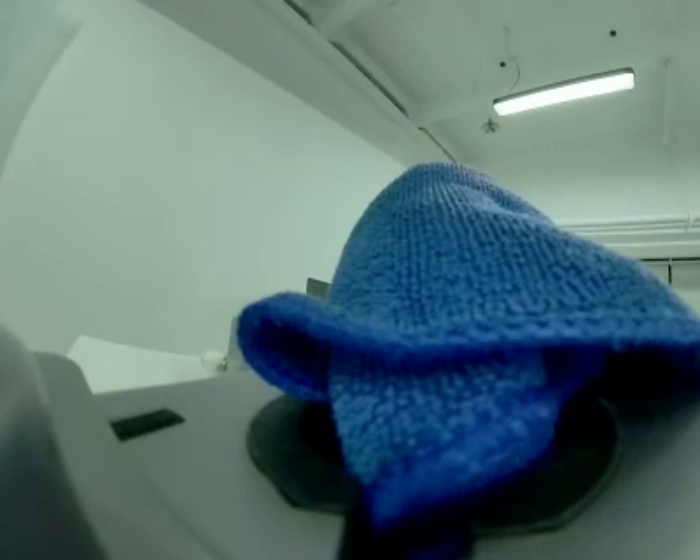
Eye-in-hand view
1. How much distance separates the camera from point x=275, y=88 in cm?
181
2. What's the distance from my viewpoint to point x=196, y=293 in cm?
167
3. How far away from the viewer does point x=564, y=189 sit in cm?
227
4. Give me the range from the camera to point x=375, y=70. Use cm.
234
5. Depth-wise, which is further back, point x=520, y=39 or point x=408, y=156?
point x=408, y=156
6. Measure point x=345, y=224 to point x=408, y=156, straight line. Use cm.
131
